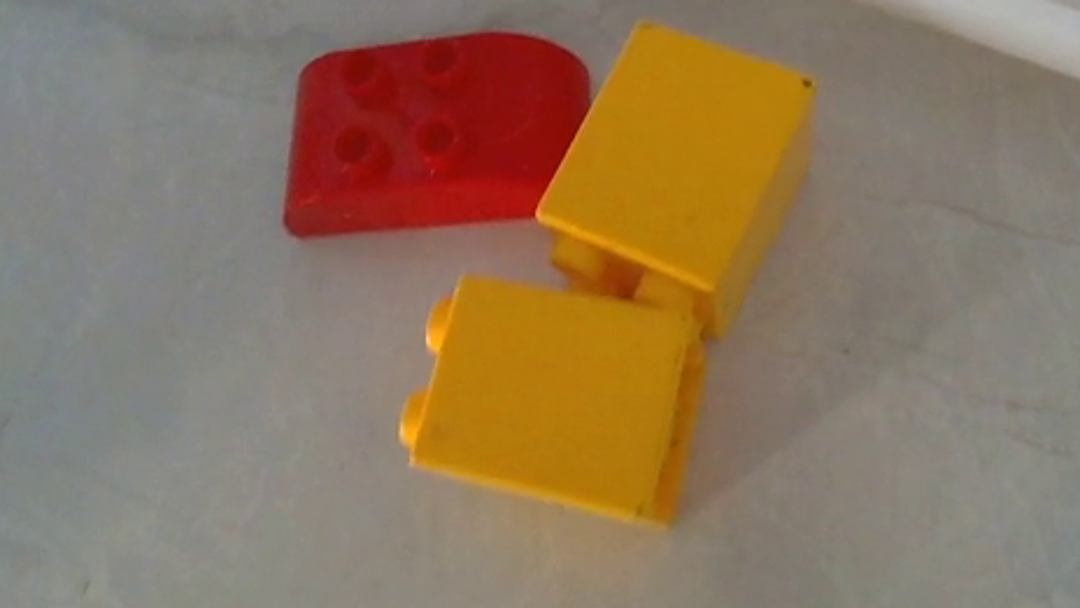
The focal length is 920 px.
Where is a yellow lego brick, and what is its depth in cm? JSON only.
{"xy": [564, 394], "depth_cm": 13.9}
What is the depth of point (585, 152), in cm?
14.9
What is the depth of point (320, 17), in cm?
20.8
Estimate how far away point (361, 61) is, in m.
0.175
